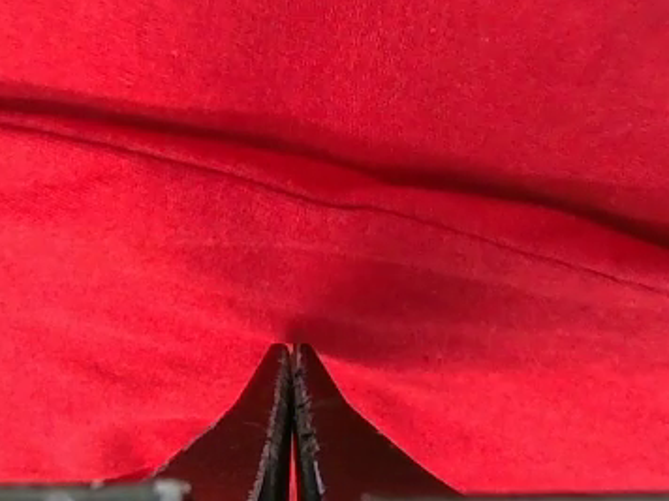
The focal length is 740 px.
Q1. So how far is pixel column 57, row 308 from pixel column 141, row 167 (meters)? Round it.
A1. 0.05 m

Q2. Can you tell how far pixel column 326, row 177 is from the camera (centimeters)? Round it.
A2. 13 cm

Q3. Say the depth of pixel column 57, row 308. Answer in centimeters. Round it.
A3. 16 cm

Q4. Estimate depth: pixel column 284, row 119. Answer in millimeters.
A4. 125 mm

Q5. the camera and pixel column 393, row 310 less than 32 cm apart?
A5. yes

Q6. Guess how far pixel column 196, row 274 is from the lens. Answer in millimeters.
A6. 147 mm

